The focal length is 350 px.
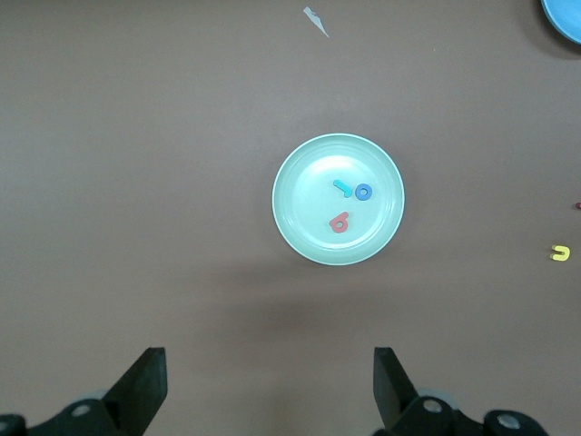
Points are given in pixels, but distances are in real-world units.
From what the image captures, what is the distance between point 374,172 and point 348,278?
0.565 ft

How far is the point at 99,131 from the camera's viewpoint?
0.55 metres

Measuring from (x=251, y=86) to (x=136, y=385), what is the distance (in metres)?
0.49

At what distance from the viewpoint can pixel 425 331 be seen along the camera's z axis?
570mm

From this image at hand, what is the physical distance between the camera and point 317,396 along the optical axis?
0.59 meters

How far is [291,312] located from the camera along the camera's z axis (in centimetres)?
57.3

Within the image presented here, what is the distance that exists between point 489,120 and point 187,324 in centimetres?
57.5

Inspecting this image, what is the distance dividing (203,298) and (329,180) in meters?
0.28

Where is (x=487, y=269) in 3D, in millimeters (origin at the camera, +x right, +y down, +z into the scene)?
(309, 75, 555)

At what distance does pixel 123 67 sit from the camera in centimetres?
53.5

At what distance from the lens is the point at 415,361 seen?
57.6cm

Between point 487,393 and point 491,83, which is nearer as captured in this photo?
point 491,83

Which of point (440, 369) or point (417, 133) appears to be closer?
point (417, 133)

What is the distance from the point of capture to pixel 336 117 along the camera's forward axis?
0.54 m

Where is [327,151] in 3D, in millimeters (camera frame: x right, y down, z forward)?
(51, -106, 529)

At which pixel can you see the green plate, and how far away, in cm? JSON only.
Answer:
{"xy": [307, 182], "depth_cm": 53.9}

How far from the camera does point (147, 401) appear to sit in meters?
0.13
